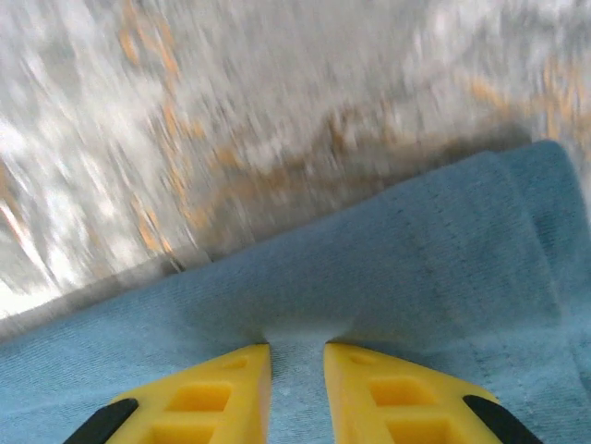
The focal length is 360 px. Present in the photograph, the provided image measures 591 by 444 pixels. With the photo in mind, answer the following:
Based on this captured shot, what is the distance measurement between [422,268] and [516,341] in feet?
0.095

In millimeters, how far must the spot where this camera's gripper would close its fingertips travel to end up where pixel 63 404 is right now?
69

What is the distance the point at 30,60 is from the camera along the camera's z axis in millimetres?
66

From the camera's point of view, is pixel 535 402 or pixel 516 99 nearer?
pixel 516 99

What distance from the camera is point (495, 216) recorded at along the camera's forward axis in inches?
2.67

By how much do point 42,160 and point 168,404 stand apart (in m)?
0.056

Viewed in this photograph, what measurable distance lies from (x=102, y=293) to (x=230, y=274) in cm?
3.6

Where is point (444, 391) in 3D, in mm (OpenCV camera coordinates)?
(27, 31, 65)

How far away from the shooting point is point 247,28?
0.198ft

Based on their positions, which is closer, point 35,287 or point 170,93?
point 170,93

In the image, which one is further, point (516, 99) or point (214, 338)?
point (214, 338)

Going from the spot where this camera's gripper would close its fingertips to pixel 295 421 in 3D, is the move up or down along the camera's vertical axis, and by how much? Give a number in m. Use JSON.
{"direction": "down", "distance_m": 0.018}

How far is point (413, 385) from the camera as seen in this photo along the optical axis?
0.071 metres

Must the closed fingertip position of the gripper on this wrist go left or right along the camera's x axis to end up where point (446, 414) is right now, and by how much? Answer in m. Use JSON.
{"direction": "right", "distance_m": 0.023}

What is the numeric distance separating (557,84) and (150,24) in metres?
0.070

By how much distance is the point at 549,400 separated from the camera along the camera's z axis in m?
0.085

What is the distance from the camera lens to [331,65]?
62 millimetres

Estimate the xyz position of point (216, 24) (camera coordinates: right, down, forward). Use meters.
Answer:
(-0.014, -0.033, 0.061)

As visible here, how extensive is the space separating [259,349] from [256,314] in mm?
10

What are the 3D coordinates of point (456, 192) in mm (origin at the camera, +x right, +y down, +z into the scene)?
(30, -6, 68)

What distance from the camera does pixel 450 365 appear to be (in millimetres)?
83

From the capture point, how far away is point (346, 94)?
2.52 inches

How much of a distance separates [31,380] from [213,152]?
82 millimetres

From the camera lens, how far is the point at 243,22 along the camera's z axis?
60mm

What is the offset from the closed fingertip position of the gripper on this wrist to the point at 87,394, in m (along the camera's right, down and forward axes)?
(-0.058, 0.011, 0.004)
